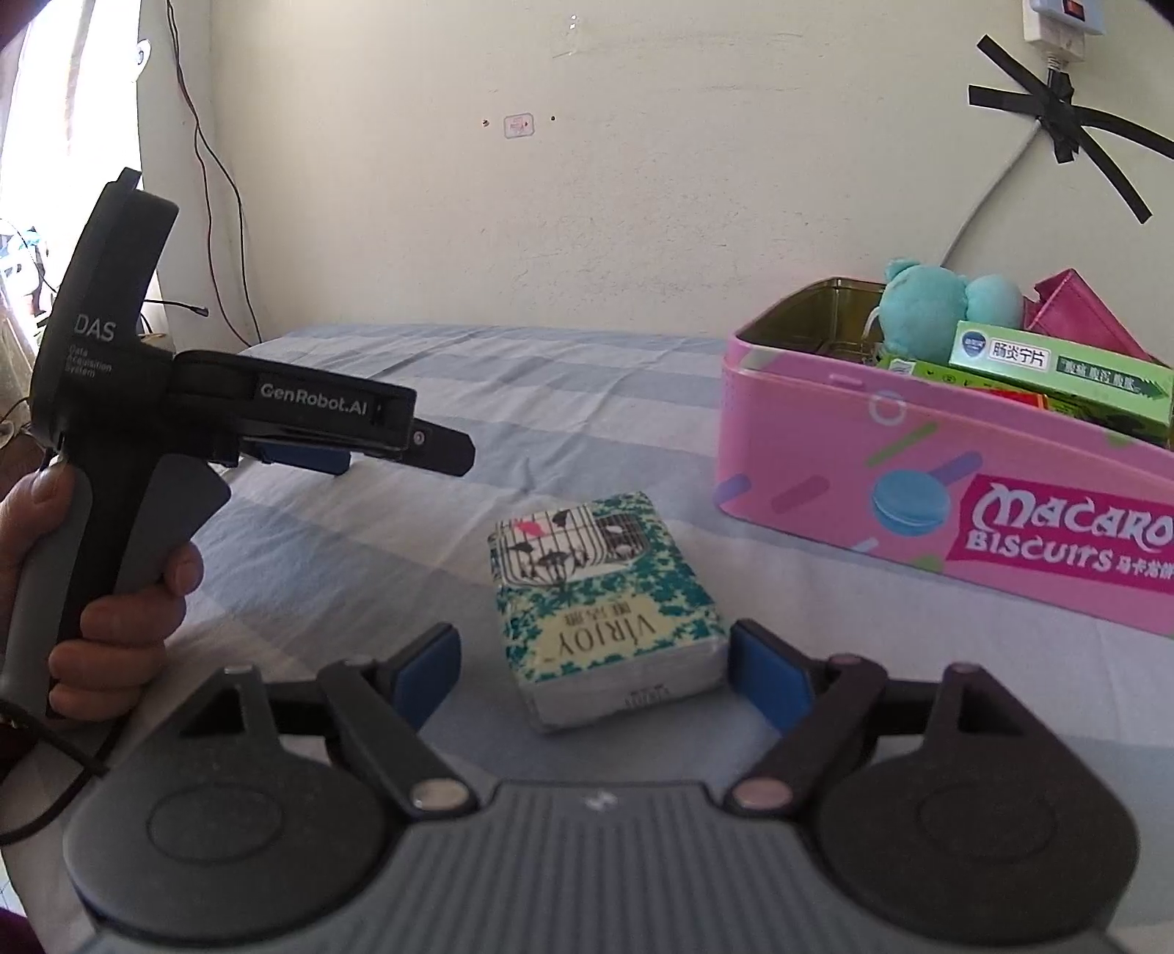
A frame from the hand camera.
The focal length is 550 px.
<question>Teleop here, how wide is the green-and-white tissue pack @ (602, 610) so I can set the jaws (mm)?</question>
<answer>Roughly 55 mm.</answer>
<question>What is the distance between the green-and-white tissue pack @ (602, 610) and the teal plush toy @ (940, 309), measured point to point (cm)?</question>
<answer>roughly 28.4 cm</answer>
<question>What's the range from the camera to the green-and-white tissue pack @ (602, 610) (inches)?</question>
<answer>I'd say 5.6 in.</answer>
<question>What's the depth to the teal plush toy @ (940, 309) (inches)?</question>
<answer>Close to 10.7 in.</answer>
